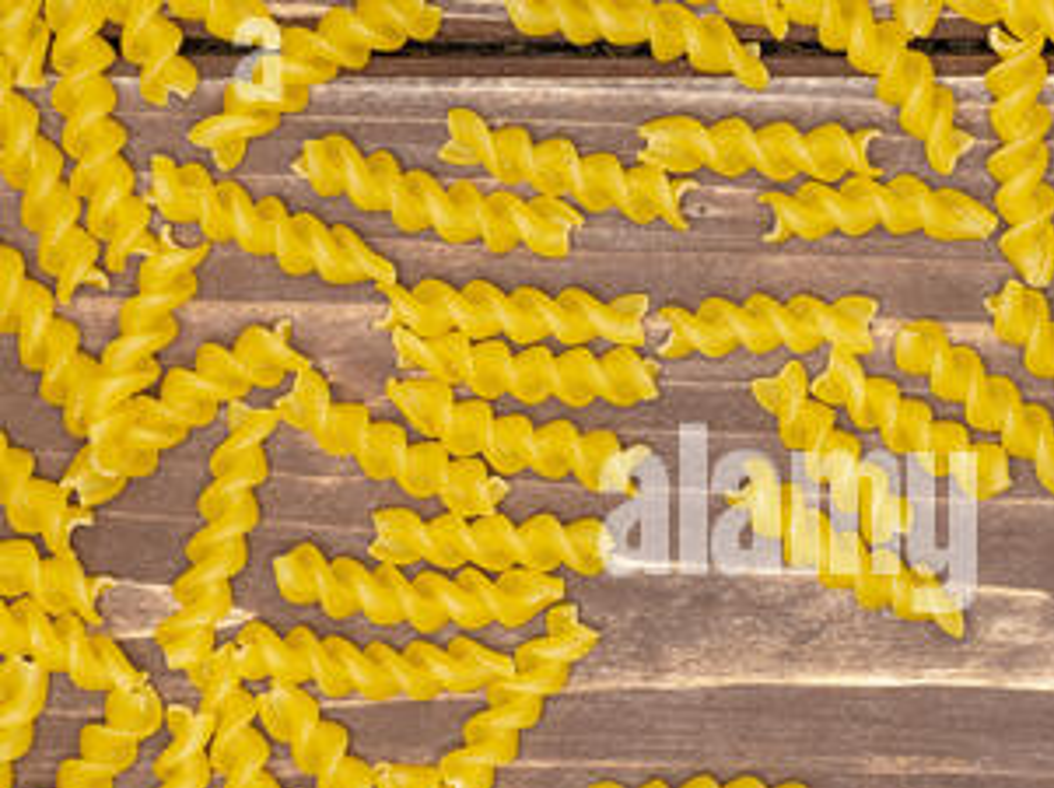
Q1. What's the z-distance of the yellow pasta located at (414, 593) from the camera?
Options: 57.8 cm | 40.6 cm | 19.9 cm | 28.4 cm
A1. 40.6 cm

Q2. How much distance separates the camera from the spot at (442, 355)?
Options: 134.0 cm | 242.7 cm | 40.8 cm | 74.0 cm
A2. 40.8 cm

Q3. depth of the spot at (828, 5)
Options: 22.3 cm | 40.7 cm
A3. 40.7 cm

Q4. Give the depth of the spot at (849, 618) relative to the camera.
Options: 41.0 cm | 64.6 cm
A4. 41.0 cm

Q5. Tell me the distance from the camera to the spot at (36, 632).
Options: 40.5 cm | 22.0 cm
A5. 40.5 cm

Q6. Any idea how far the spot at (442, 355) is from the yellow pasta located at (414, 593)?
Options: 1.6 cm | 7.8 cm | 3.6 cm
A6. 3.6 cm

